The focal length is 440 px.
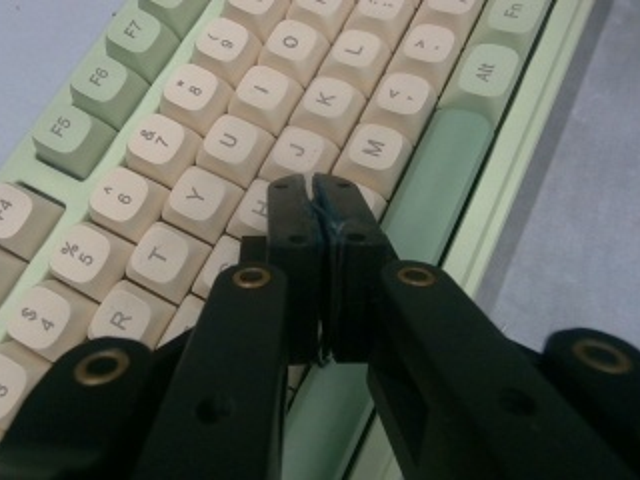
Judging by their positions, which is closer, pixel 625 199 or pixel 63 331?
pixel 63 331

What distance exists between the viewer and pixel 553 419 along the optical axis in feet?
0.17

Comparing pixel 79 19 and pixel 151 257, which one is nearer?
pixel 151 257

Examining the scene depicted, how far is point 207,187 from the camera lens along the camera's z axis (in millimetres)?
117

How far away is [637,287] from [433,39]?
0.305 ft

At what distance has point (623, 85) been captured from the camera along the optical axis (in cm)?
15.4

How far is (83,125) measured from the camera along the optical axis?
120 mm

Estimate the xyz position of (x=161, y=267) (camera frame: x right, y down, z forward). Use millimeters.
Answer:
(-42, 7, 110)

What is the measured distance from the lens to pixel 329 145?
0.12 meters

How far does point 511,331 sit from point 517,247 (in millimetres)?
26

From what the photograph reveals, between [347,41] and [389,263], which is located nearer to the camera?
[389,263]

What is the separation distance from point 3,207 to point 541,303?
155mm

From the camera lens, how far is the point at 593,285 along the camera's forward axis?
13.2 cm

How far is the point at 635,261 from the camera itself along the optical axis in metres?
0.13

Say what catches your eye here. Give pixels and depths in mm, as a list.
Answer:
- space bar (427, 189): 116 mm
- keyboard (161, 189): 119 mm

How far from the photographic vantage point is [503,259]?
137 mm

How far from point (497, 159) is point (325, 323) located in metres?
0.07

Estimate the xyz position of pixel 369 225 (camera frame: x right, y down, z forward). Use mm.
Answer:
(9, -3, 87)
